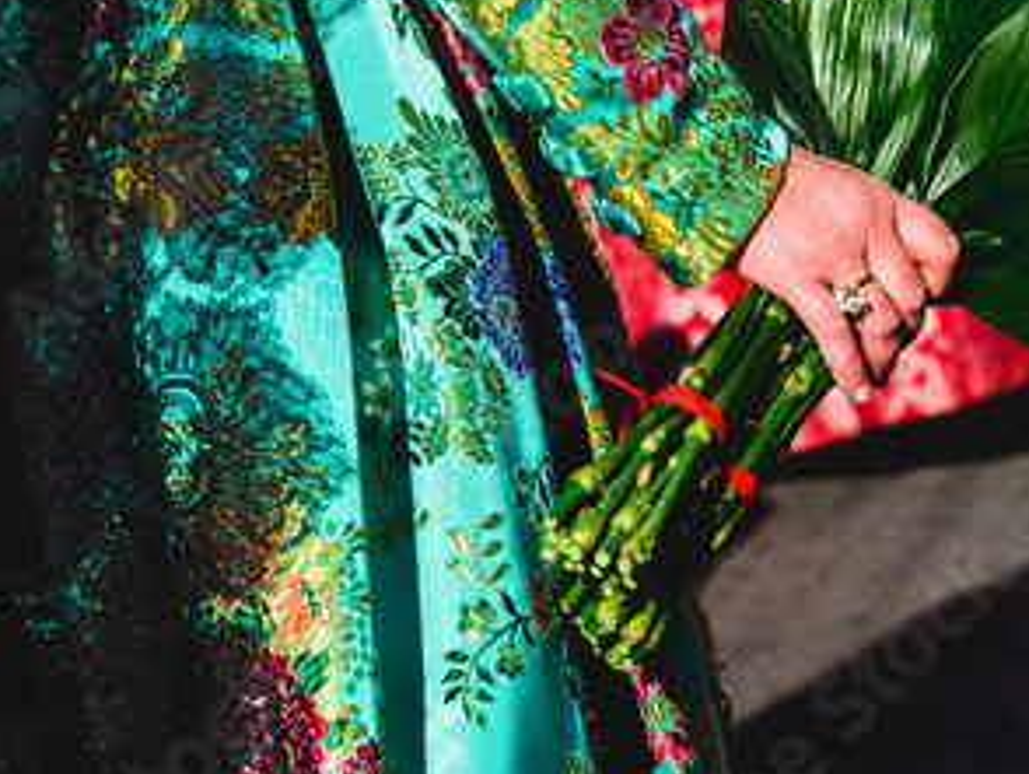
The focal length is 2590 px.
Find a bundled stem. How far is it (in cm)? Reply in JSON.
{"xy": [680, 478], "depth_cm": 110.4}
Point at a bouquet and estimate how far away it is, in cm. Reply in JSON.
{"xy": [943, 141], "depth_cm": 120.9}
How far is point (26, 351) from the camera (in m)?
1.000
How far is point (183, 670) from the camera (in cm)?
101.4
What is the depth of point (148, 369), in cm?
102.2
